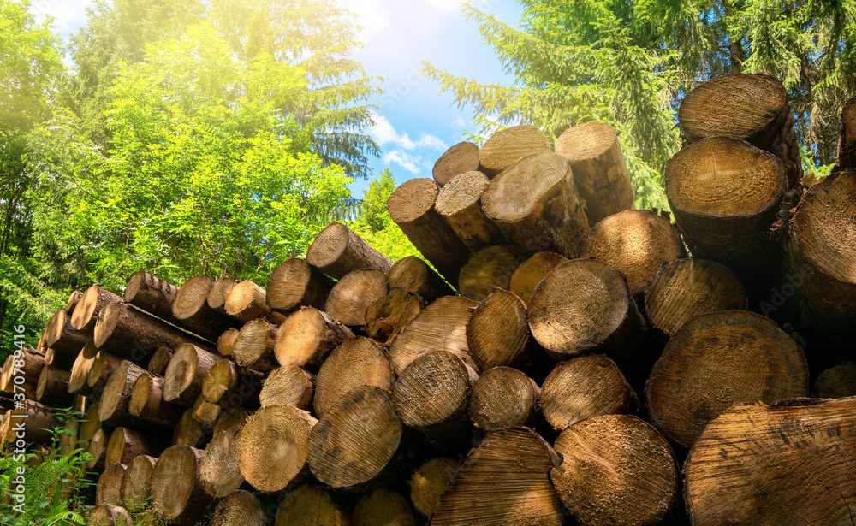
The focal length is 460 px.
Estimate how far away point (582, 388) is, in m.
1.669
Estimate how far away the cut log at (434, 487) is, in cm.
205.1
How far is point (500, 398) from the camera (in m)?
1.785
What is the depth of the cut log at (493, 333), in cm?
200.4
